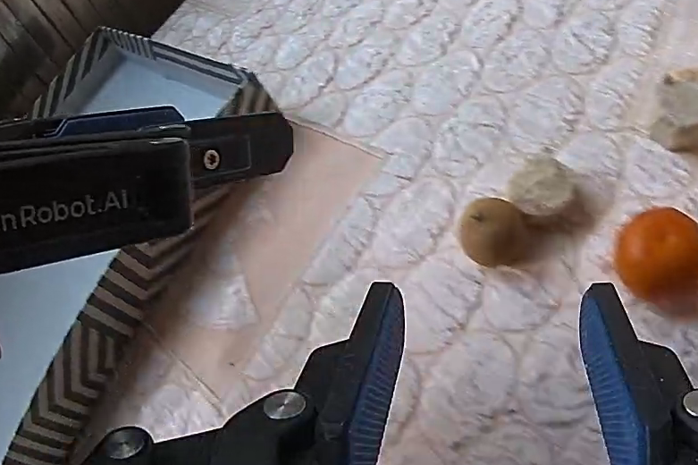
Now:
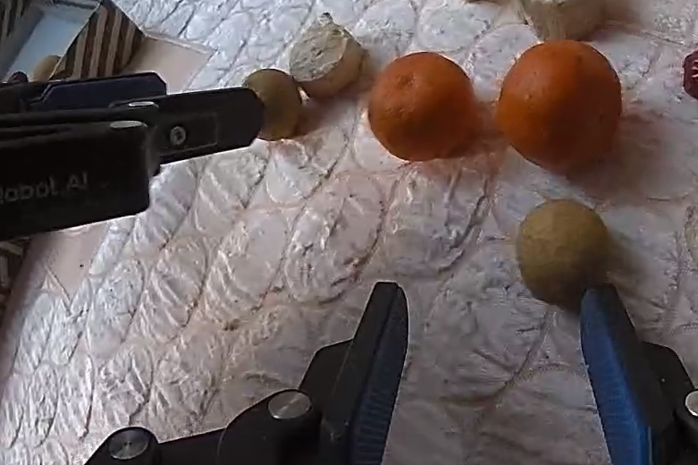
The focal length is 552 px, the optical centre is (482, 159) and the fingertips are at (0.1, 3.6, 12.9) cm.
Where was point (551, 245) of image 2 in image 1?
out of view
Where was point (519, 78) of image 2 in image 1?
out of view
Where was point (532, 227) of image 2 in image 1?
out of view
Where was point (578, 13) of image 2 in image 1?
out of view
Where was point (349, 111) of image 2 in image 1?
[567, 244]
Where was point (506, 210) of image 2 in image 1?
out of view
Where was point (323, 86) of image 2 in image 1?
[547, 220]
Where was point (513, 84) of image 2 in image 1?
out of view
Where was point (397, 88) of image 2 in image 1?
[656, 241]
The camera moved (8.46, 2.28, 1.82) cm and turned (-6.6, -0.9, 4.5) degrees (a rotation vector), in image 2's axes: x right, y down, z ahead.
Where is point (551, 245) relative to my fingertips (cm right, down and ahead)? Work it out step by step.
Match in image 1: out of view, so can't triangulate
Estimated depth ≈ 12.8 cm
Right of the camera = (x − centre x) × depth ÷ focal length = (551 − 482) × 12.8 ÷ 552 = 1.6 cm
Down from the camera = (y − centre y) × depth ÷ focal length = (245 − 159) × 12.8 ÷ 552 = 2.0 cm
From the fingertips = (right, down, depth) − fingertips = (1.6, 2.0, 12.8) − (0.1, 3.6, 12.9) = (1.5, -1.6, -0.1) cm
If I closed now, would that point be between the fingertips? maybe
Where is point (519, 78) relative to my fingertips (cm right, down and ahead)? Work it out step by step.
Match in image 1: out of view, so can't triangulate
Estimated depth ≈ 13.9 cm
Right of the camera = (x − centre x) × depth ÷ focal length = (519 − 482) × 13.9 ÷ 552 = 0.9 cm
Down from the camera = (y − centre y) × depth ÷ focal length = (78 − 159) × 13.9 ÷ 552 = -2.0 cm
From the fingertips = (right, down, depth) − fingertips = (0.9, -2.0, 13.9) − (0.1, 3.6, 12.9) = (0.8, -5.6, 1.0) cm
If I closed now, would that point be between the fingertips? no
